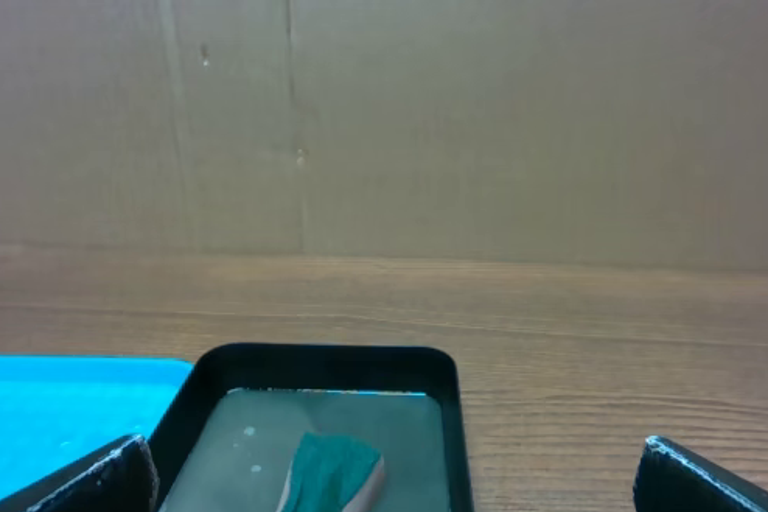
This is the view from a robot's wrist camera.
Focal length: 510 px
How far forward until the jaws are level with the cloth @ (x=321, y=490)?
=> 0.129 m.
The gripper should point straight at the cloth @ (x=321, y=490). How far must it move in each in-plane direction?
=> 0.039 m left, 0.148 m down.
